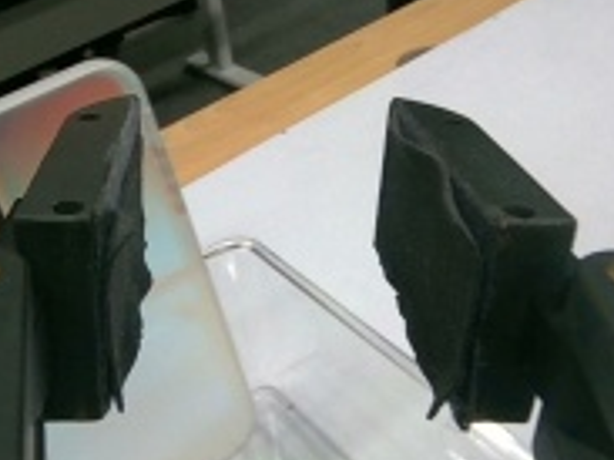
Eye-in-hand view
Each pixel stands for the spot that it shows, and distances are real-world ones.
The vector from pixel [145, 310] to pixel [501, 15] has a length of 406 mm.
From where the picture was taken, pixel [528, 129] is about 415 mm away.
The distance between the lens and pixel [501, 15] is 535 mm.
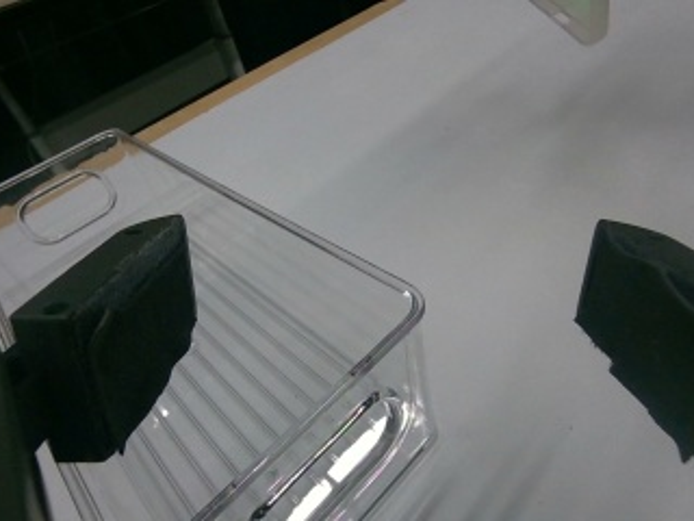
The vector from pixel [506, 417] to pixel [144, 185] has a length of 268 mm.
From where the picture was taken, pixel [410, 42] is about 500 mm away.
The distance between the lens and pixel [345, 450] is 137 mm.
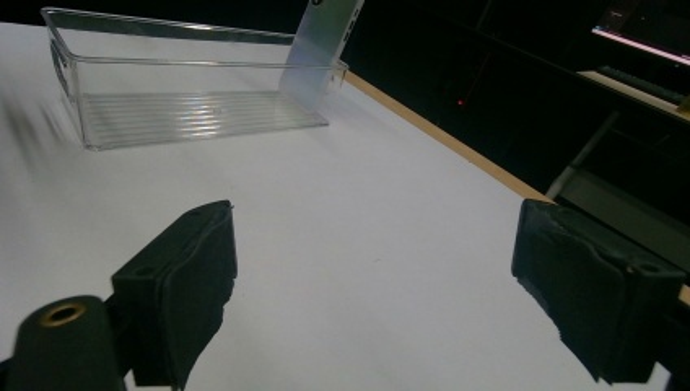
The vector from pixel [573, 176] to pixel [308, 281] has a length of 1641 mm.
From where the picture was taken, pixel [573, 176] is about 1517 mm away.
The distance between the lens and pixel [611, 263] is 66 mm.
